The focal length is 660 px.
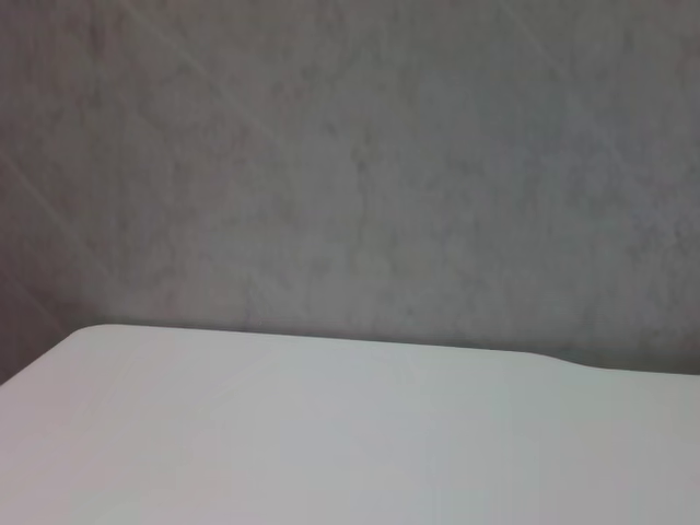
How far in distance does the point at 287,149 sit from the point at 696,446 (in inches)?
13.53

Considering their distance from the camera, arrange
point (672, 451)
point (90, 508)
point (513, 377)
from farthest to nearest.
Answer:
point (513, 377)
point (672, 451)
point (90, 508)

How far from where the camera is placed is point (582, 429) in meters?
0.427

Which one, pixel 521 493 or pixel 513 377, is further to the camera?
pixel 513 377

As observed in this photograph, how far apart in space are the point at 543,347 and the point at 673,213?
14.4cm

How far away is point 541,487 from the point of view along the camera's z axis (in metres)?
0.363

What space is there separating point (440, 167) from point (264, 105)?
0.142m

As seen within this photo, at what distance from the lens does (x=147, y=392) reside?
1.473 feet

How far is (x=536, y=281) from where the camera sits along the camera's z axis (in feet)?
1.762

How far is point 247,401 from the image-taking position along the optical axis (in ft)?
1.448

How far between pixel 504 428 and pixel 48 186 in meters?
0.390

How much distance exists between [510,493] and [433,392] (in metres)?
0.121

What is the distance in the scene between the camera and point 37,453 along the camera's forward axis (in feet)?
1.222

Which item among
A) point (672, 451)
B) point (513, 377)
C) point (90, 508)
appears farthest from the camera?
point (513, 377)

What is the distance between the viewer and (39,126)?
0.520 metres

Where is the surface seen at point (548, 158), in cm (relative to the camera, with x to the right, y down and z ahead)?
(15.5, -8.1, 50.6)

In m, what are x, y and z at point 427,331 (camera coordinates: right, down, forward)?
(0.070, 0.056, 0.556)

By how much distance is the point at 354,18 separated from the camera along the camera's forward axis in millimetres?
483

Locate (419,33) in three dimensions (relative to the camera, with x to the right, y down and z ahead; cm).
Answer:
(5.5, -16.8, 48.3)

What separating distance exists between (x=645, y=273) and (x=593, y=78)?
0.160m

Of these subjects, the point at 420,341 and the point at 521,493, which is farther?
the point at 420,341

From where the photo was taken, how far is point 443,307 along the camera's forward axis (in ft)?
1.798
